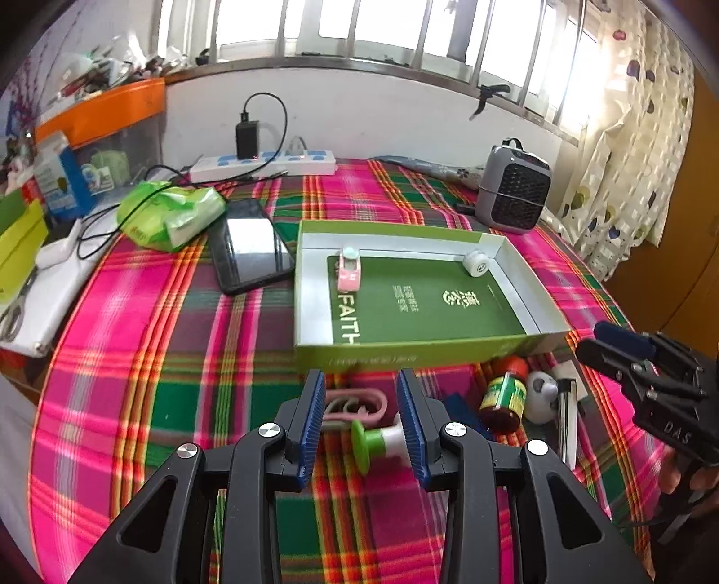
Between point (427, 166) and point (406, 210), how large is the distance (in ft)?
0.680

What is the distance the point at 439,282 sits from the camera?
0.267 m

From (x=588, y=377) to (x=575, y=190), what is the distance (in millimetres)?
534

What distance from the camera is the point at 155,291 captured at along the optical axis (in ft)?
0.698

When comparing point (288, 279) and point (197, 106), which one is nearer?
point (288, 279)

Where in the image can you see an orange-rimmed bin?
[107, 121]

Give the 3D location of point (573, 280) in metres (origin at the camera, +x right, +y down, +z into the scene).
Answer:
(0.327, -0.037, 0.327)

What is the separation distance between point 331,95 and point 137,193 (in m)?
0.400

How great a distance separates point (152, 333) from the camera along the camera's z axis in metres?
0.183

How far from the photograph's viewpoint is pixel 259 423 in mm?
155

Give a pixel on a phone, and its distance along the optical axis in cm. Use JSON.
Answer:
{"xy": [250, 245], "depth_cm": 26.0}

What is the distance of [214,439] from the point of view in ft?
0.465

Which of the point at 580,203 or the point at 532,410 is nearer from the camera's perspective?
the point at 532,410

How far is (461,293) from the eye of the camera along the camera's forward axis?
26.1 centimetres

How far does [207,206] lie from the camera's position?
0.831 ft

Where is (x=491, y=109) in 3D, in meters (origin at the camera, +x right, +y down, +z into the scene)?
(0.301, -0.443, 0.456)

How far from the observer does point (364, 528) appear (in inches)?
4.66

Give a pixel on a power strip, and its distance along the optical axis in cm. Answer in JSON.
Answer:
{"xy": [310, 165], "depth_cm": 41.4}

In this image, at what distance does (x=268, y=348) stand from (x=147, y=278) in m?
0.163

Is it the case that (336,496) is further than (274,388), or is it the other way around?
(274,388)
